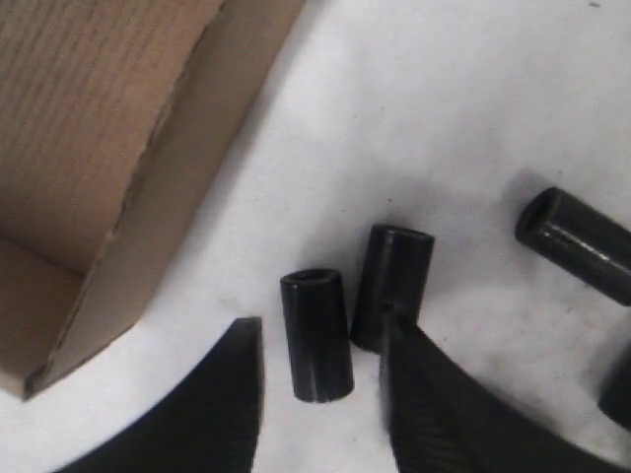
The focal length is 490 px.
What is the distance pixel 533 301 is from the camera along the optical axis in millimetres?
150

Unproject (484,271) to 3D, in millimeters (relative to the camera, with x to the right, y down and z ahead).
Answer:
(51, 17, 150)

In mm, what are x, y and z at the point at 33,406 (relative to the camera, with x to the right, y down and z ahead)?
(-92, 62, 159)

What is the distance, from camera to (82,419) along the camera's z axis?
0.158 m

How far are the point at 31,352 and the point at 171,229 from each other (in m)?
0.044

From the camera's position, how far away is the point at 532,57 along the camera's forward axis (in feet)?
0.473

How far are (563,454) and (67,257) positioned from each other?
14.4cm

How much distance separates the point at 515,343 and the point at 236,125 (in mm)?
107

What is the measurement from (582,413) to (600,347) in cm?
2.2

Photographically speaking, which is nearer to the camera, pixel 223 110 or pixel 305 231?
pixel 223 110

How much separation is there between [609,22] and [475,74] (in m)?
0.041

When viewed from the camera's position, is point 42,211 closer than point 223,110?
No

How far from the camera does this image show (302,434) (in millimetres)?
156

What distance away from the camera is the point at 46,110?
15.2 centimetres

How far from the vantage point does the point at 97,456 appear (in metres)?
0.065

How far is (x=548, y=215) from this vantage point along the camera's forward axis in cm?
13.4

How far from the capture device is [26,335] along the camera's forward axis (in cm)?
11.5

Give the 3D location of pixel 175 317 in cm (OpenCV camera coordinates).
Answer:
(-4.4, 3.2, 15.5)

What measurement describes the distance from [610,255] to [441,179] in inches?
1.94

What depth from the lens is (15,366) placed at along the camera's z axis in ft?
0.340
